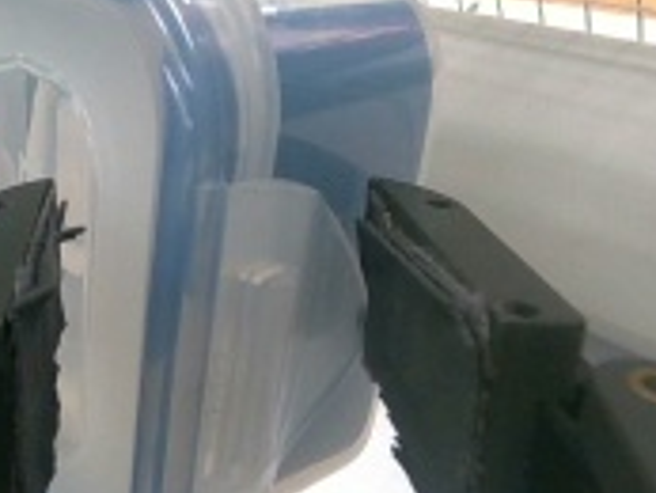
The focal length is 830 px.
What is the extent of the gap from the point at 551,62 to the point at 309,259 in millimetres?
374

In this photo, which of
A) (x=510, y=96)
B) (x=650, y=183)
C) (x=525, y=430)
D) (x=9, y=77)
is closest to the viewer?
(x=525, y=430)

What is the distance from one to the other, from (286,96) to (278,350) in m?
0.030

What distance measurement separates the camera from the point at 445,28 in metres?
0.486

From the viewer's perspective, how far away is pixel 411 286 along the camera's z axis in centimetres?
8.8

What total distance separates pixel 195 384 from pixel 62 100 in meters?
0.038

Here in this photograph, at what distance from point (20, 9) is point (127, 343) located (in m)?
0.049

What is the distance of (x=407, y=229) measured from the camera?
93mm

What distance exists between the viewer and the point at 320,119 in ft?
0.312

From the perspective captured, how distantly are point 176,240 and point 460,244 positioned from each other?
0.029m

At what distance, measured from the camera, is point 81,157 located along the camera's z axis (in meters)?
0.095

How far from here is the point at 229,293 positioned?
0.089 m

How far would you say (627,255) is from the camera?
1.170ft

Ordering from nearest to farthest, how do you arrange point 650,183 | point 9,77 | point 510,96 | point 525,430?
point 525,430 → point 9,77 → point 650,183 → point 510,96

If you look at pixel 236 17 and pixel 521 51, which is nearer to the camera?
pixel 236 17

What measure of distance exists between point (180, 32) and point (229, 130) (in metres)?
0.011

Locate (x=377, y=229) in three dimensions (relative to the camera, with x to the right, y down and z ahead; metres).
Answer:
(0.005, -0.002, 0.097)

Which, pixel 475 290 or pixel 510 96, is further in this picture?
pixel 510 96

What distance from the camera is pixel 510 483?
0.079 metres

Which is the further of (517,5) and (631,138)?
(517,5)

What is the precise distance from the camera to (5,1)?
0.109 metres

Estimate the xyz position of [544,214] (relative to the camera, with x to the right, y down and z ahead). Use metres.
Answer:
(0.089, -0.015, 0.382)

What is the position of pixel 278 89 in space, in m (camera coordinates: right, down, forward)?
(-0.005, -0.017, 0.089)
